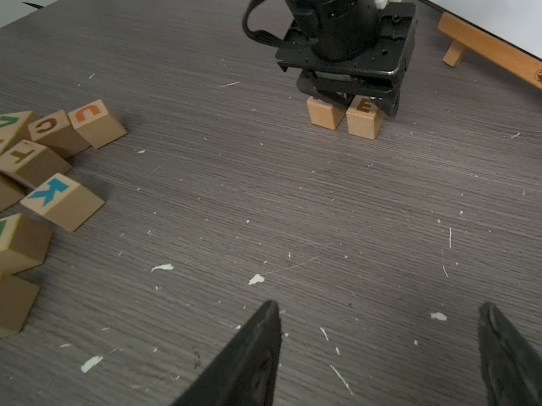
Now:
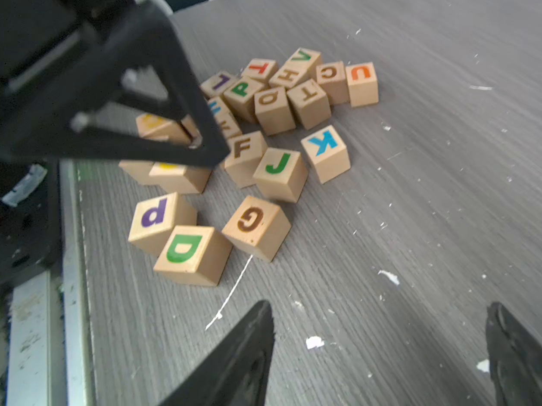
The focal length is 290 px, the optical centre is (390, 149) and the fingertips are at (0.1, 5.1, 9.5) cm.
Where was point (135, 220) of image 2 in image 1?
out of view
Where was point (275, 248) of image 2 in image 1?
[22, 316]
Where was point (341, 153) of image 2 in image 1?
[78, 192]
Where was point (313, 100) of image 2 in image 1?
[30, 159]
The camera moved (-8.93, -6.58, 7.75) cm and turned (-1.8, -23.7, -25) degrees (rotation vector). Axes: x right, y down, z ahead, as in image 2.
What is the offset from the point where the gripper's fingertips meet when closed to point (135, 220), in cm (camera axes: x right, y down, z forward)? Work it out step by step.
Match in image 1: out of view, so can't triangulate
Estimated depth ≈ 20.9 cm
Right of the camera ≈ -18.4 cm
Down from the camera ≈ 4.8 cm
From the fingertips = (right, down, depth) - fingertips = (-18.4, 4.8, 20.9) - (0.1, 5.1, 9.5) = (-18.5, -0.3, 11.4) cm
Would the fingertips close on that exact spot? no
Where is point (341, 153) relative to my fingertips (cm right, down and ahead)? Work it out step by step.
Match in image 1: (78, 192)
Lens distortion: small
Corrected for the turn = (78, 192) rotated by (1.8, 23.7, 25) degrees = (271, 94)
Disparity in x = 271 - 341 = -70 px
Pixels from centre = 271 - 390 = -119 px
Depth = (focal length · move right - pixels from centre · move ahead) / disparity = (290 · (-8.93) - (-119) · 7.75) / (-70) = (-2589.7 - (-922.25)) / (-70) = -1667.45 / (-70) = 23.8 cm
Right of the camera = (x - centre x) · depth / focal length = (341 - 390) · 23.8 / 290 = -4.0 cm
Down from the camera = (y - centre y) · depth / focal length = (153 - 149) · 23.8 / 290 = 0.3 cm
From the fingertips = (right, down, depth) - fingertips = (-4.0, 0.3, 23.8) - (0.1, 5.1, 9.5) = (-4.1, -4.8, 14.3) cm
Would the fingertips close on that exact spot? no
